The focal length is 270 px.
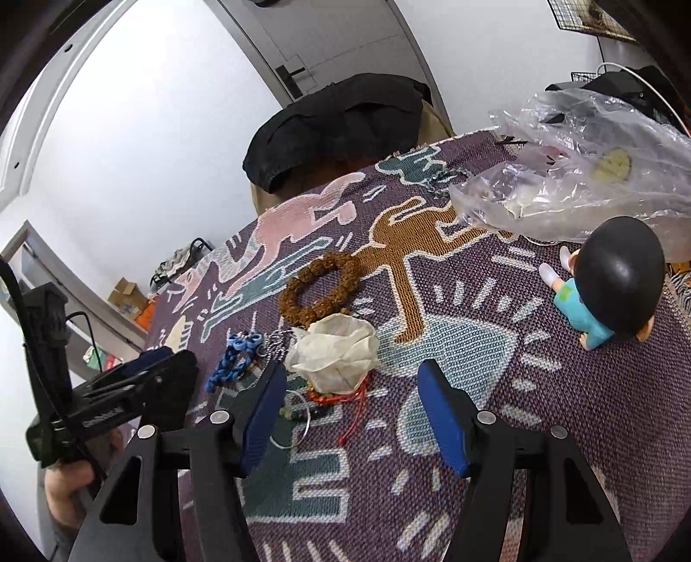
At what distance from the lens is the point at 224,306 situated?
0.370 meters

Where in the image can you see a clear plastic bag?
(583, 173)

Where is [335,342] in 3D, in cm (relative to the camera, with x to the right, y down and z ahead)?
(-1.0, 3.1, 18.3)

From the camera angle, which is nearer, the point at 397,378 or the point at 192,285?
the point at 397,378

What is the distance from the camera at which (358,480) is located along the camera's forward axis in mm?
150

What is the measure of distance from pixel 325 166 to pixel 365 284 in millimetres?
460

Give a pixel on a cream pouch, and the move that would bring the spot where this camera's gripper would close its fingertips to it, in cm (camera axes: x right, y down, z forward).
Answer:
(337, 352), offset (-1.0, 0.2, 5.3)

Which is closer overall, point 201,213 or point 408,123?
point 408,123

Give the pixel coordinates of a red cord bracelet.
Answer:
(337, 398)

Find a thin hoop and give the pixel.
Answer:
[298, 419]

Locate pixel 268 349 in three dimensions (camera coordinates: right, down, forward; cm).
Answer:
(-8.4, 5.4, 26.4)

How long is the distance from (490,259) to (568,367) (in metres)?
0.117

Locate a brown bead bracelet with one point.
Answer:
(320, 288)

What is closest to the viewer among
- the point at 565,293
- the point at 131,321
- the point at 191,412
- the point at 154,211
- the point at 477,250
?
the point at 565,293

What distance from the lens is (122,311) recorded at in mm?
1968

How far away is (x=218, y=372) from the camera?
272 millimetres

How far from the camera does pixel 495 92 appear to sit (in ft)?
2.338

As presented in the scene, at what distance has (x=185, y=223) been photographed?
5.392ft

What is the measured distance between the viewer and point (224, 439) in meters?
0.070

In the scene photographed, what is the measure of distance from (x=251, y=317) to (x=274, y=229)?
0.173 metres

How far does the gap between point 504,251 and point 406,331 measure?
0.115 metres

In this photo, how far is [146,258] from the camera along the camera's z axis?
5.824 feet
